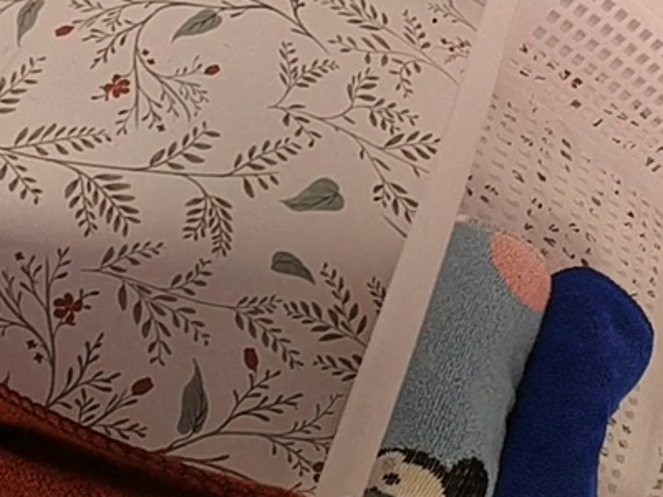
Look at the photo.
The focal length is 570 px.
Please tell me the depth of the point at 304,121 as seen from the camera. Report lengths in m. 0.292 m
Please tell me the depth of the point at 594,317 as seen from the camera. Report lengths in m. 0.240 m
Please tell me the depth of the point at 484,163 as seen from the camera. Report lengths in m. 0.320 m
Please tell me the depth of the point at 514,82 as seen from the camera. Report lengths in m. 0.337 m
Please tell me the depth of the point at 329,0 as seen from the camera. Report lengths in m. 0.324 m
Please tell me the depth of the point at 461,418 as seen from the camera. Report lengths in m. 0.199 m
